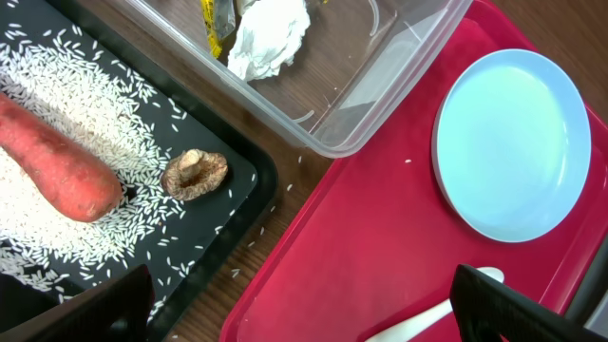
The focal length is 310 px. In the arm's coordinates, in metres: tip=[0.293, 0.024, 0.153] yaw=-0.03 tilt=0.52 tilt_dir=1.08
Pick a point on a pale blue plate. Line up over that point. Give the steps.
Pale blue plate: pixel (511, 139)
Where the gripper would land: (255, 214)
Gap right in the picture ≈ 0.261 m
Gap up in the picture ≈ 0.071 m
Picture right, in the arm's axes = (cos(yaw), sin(yaw)) = (cos(-0.03), sin(-0.03)) = (1.000, -0.030)
Picture up, in the arm's axes = (-sin(yaw), cos(yaw)) = (0.030, 1.000)
Move = gap right × picture right + gap up × picture up = 0.261 × (1.000, -0.030) + 0.071 × (0.030, 1.000) = (0.263, 0.063) m
New position = tip + move = (0.293, 0.024) + (0.263, 0.063) = (0.556, 0.087) m
Length of the move = √(0.263² + 0.063²) = 0.270 m
Already lined up (within 0.02 m)? 0.270 ≥ 0.02, so no
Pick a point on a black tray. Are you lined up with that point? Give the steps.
Black tray: pixel (205, 132)
Where the gripper would land: (255, 214)
Gap right in the picture ≈ -0.039 m
Gap up in the picture ≈ 0.065 m
Picture right, in the arm's axes = (cos(yaw), sin(yaw)) = (cos(-0.03), sin(-0.03)) = (1.000, -0.030)
Picture up, in the arm's axes = (-sin(yaw), cos(yaw)) = (0.030, 1.000)
Move = gap right × picture right + gap up × picture up = -0.039 × (1.000, -0.030) + 0.065 × (0.030, 1.000) = (-0.037, 0.066) m
New position = tip + move = (0.293, 0.024) + (-0.037, 0.066) = (0.256, 0.090) m
Length of the move = √((-0.037)² + 0.066²) = 0.076 m
Lined up (within 0.02 m)? 0.076 ≥ 0.02, so no
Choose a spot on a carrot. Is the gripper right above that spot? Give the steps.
Carrot: pixel (77, 181)
Where the gripper would land: (255, 214)
Gap right in the picture ≈ -0.112 m
Gap up in the picture ≈ 0.027 m
Picture right, in the arm's axes = (cos(yaw), sin(yaw)) = (cos(-0.03), sin(-0.03)) = (1.000, -0.030)
Picture up, in the arm's axes = (-sin(yaw), cos(yaw)) = (0.030, 1.000)
Move = gap right × picture right + gap up × picture up = -0.112 × (1.000, -0.030) + 0.027 × (0.030, 1.000) = (-0.111, 0.030) m
New position = tip + move = (0.293, 0.024) + (-0.111, 0.030) = (0.182, 0.054) m
Length of the move = √((-0.111)² + 0.030²) = 0.115 m
Lined up (within 0.02 m)? 0.115 ≥ 0.02, so no
